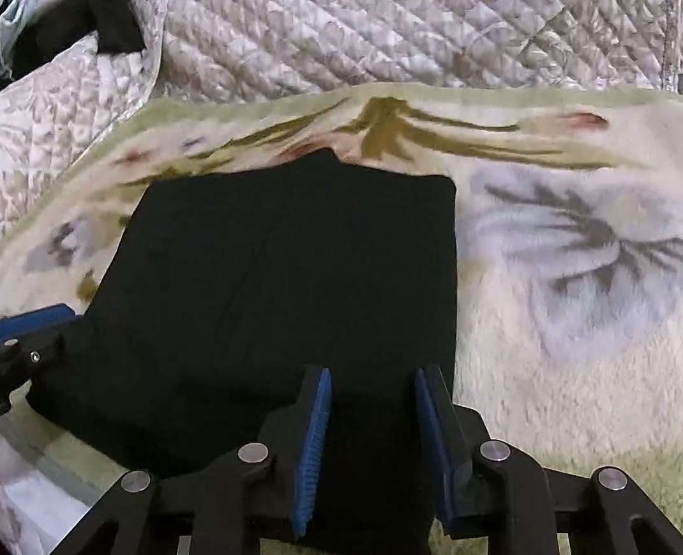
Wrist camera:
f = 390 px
Query: Going by depth from the camera, is the pants at [282, 297] the nearer one relative to the surface at [616, 68]? Write 1 for yes and 0 for no.
Result: 1
Query: What's the camera depth reading for the surface at [477, 200]? In mm, please.
Result: 235
Query: Give me the range from the camera to the surface at [207, 211]. In mm, please.
Result: 212
